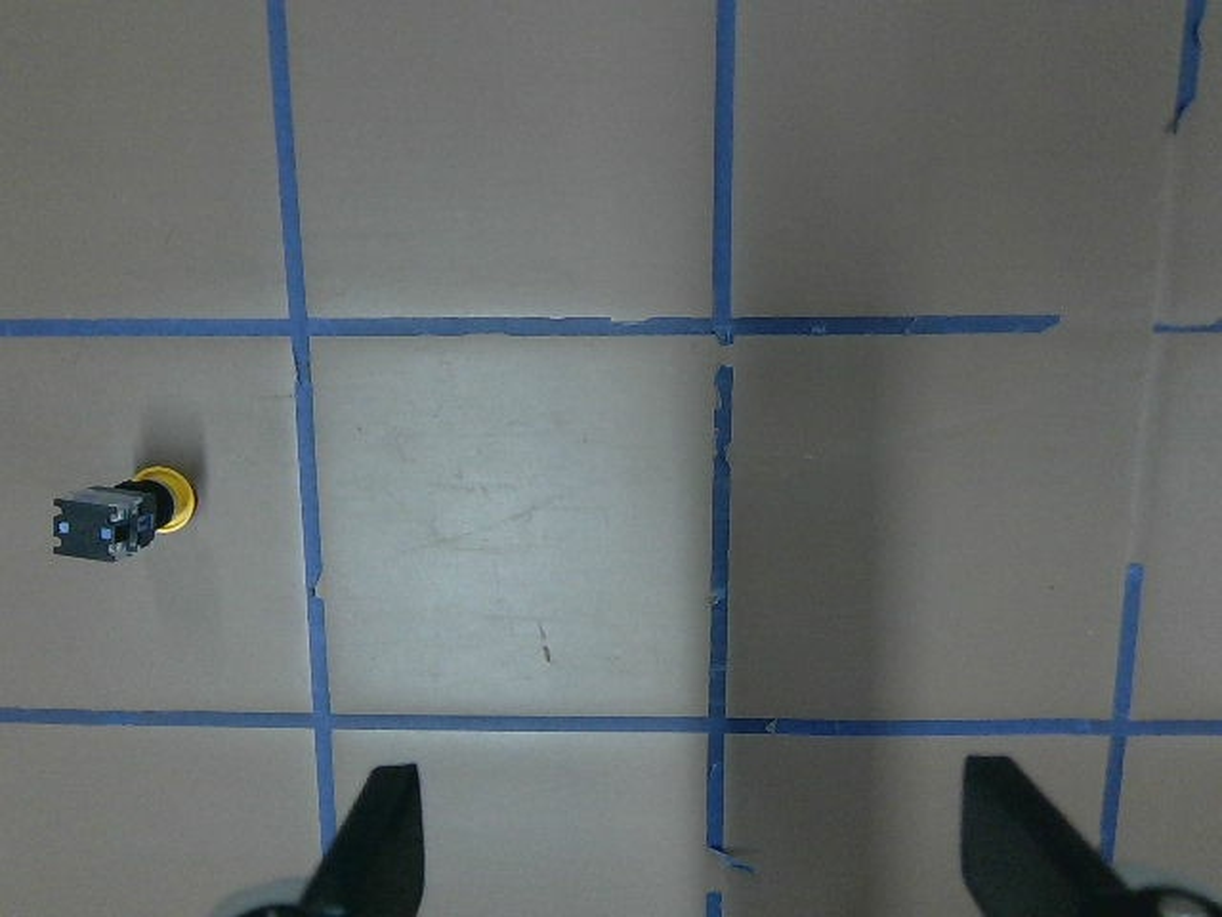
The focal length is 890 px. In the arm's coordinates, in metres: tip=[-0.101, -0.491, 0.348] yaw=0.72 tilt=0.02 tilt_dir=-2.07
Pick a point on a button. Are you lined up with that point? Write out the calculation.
Button: at (96, 524)
Spot straight below the gripper: (655, 486)
Offset right in the picture ≈ -0.285 m
Offset up in the picture ≈ -0.003 m
Picture right, in the arm's axes = (cos(yaw), sin(yaw)) = (cos(0.72), sin(0.72)) = (0.752, 0.659)
Picture up, in the arm's axes = (-sin(yaw), cos(yaw)) = (-0.659, 0.752)
Move = offset right · picture right + offset up · picture up = -0.285 · (0.752, 0.659) + (-0.003) · (-0.659, 0.752) = (-0.212, -0.190) m
Goal = tip + move = (-0.101, -0.491) + (-0.212, -0.190) = (-0.313, -0.681) m
Length of the move = √((-0.212)² + (-0.190)²) = 0.285 m
Lined up (within 0.02 m)? 0.285 ≥ 0.02, so no
